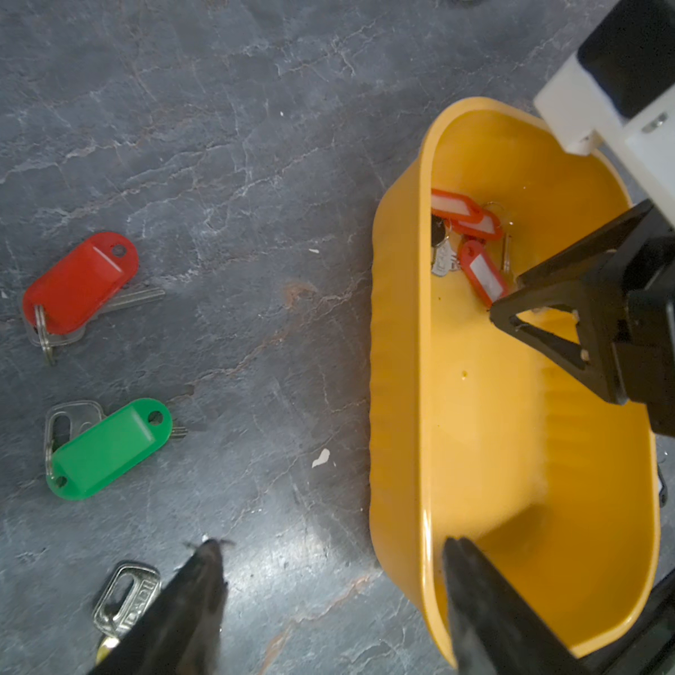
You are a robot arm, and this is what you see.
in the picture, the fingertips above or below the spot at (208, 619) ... above
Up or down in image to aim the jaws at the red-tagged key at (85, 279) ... up
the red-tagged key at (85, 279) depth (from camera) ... 158 mm
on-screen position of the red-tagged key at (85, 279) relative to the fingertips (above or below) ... above
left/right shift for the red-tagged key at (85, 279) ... left 104 mm
